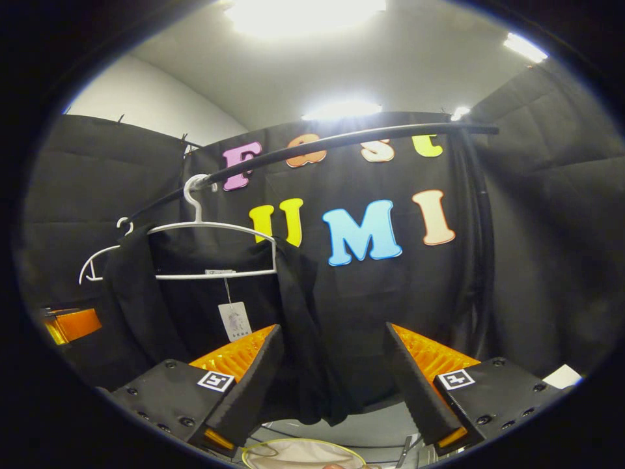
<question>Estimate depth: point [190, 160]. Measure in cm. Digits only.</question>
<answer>129.8</answer>
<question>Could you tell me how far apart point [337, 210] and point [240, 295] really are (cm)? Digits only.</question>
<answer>77.0</answer>
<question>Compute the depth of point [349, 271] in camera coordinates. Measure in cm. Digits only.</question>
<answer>94.4</answer>
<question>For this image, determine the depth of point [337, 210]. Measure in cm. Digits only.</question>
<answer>102.5</answer>
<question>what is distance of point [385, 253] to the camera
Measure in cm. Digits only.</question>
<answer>93.4</answer>
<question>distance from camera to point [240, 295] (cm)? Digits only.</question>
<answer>34.9</answer>
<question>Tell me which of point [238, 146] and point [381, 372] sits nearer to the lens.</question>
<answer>point [381, 372]</answer>
